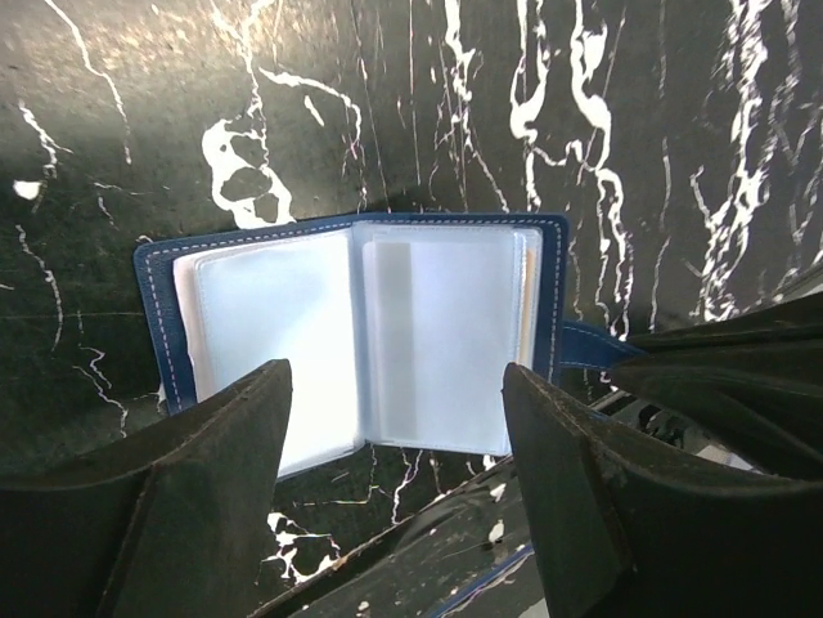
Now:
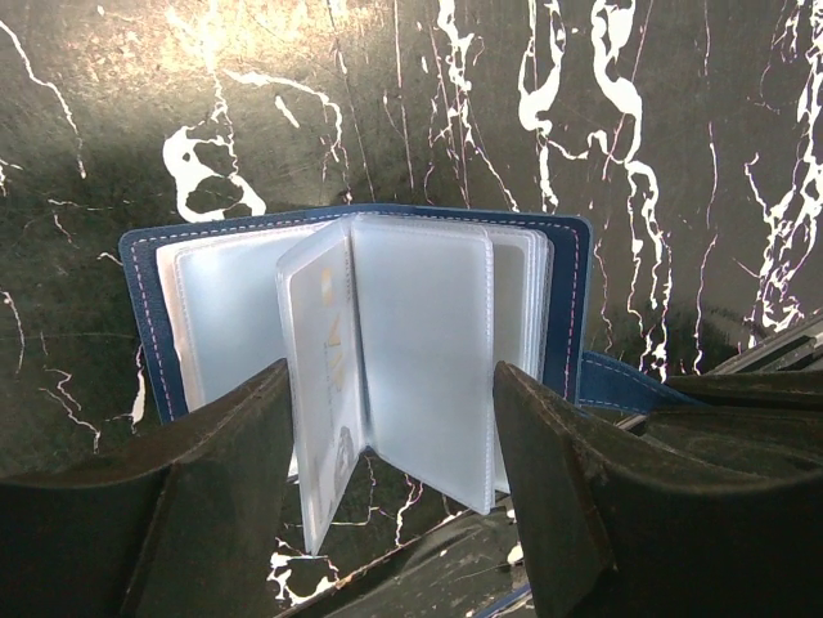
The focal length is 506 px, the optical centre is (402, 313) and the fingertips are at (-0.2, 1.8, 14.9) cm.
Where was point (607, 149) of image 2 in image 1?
[582, 158]
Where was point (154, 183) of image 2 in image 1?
[193, 171]
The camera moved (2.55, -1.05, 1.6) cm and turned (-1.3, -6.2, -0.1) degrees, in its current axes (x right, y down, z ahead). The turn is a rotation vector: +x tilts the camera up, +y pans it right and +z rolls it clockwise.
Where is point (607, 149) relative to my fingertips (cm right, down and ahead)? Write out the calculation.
Match in image 1: (582, 158)
Lens distortion: small
Corrected for the turn = (582, 158) rotated by (1.3, 6.2, 0.1) degrees = (648, 138)
Shift in x = 648 - 607 = 41 px
Pixels from centre = 648 - 402 = 246 px
Depth = (focal length × move right - pixels from centre × move ahead) / shift = (506 × 2.55 - 246 × 1.6) / 41 = (1290.3 - 393.6) / 41 = 896.7 / 41 = 21.9 cm
Right of the camera = (x - centre x) × depth / focal length = (607 - 402) × 21.9 / 506 = 8.9 cm
Down from the camera = (y - centre y) × depth / focal length = (149 - 313) × 21.9 / 506 = -7.1 cm
From the fingertips = (right, down, depth) - fingertips = (8.9, -7.1, 21.9) - (-0.2, 1.8, 14.9) = (9.1, -8.9, 7.0) cm
Between the fingers? no
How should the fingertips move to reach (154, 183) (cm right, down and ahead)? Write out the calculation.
Match in image 1: (193, 171)
Lens distortion: small
Corrected for the turn = (193, 171) rotated by (1.3, 6.2, 0.1) degrees = (254, 164)
Shift in x = 254 - 154 = 100 px
Pixels from centre = 254 - 402 = -148 px
Depth = (focal length × move right - pixels from centre × move ahead) / shift = (506 × 2.55 - (-148) × 1.6) / 100 = (1290.3 - (-236.8)) / 100 = 1527.1 / 100 = 15.3 cm
Right of the camera = (x - centre x) × depth / focal length = (154 - 402) × 15.3 / 506 = -7.5 cm
Down from the camera = (y - centre y) × depth / focal length = (183 - 313) × 15.3 / 506 = -3.9 cm
From the fingertips = (right, down, depth) - fingertips = (-7.5, -3.9, 15.3) - (-0.2, 1.8, 14.9) = (-7.3, -5.7, 0.4) cm
Between the fingers? no
